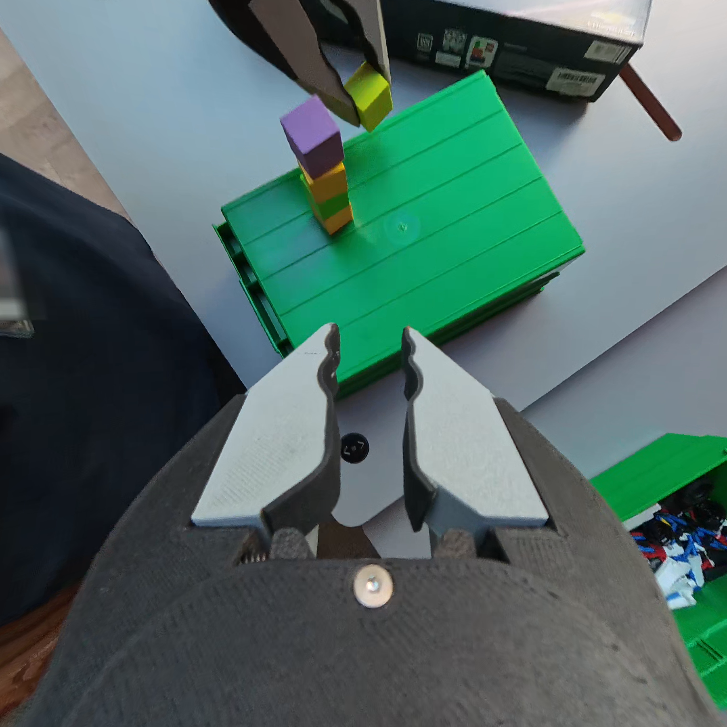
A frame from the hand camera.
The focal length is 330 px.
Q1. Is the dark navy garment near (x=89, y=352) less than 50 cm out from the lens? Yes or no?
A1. Yes

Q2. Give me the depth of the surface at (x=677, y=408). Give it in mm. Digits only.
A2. 424

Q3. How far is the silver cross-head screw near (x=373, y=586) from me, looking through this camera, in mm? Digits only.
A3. 52

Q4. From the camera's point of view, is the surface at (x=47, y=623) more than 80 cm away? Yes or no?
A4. No

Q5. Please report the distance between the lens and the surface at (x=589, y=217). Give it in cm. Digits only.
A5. 37.8

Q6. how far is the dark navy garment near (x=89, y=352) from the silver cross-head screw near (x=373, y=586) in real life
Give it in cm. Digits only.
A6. 29.3

